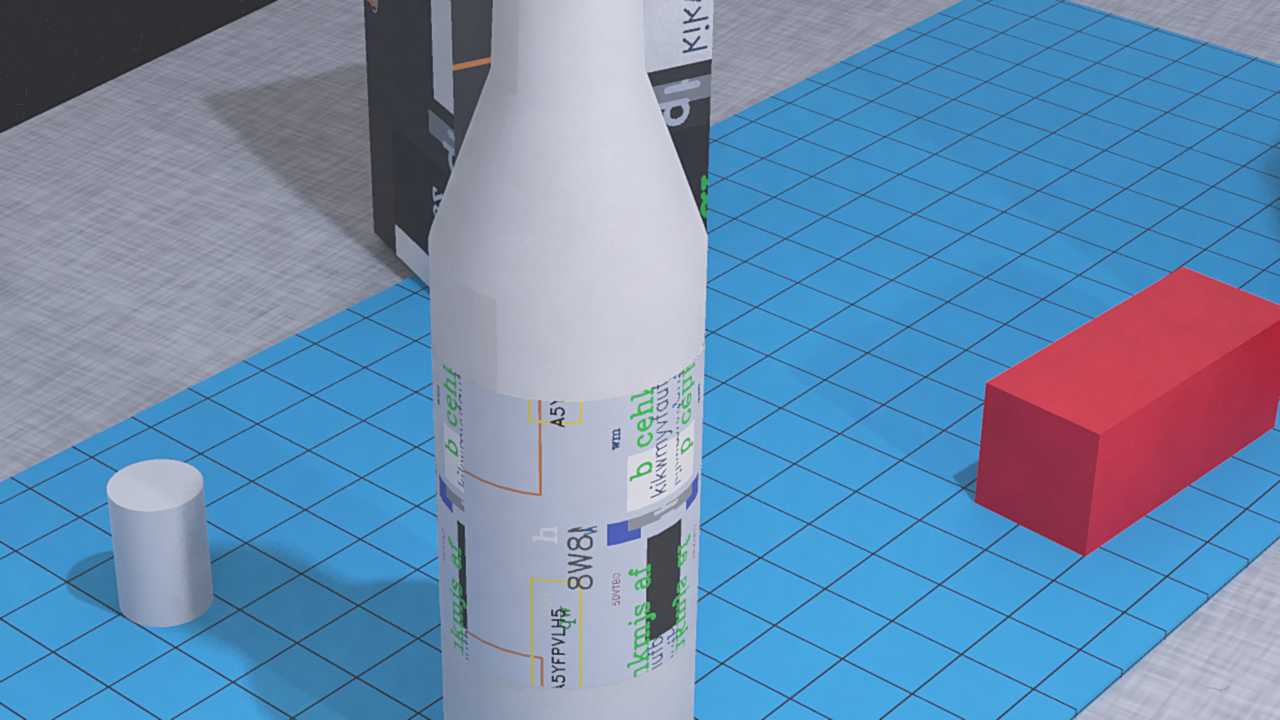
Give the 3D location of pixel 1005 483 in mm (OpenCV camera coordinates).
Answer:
(100, 34, 699)

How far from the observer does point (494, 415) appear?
539mm

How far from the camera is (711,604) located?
667mm

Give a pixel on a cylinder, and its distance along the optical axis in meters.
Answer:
(160, 542), 0.642 meters

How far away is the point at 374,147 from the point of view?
0.83 meters

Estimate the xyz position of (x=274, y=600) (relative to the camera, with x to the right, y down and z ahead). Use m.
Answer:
(-0.096, 0.063, 0.666)

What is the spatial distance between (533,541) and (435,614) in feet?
0.39

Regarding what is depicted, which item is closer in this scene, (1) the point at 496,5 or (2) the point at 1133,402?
(1) the point at 496,5

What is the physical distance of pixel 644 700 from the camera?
58.0 centimetres

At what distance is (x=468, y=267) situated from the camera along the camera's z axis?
528 mm

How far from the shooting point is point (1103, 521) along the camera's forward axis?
688mm

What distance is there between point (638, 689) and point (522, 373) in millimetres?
89

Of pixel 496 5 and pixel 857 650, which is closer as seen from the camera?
pixel 496 5

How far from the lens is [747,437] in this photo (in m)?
0.74

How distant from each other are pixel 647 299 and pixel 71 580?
0.22 meters

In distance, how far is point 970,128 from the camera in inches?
36.35

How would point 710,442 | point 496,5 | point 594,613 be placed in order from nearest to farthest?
1. point 496,5
2. point 594,613
3. point 710,442

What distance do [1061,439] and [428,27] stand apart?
0.752 feet
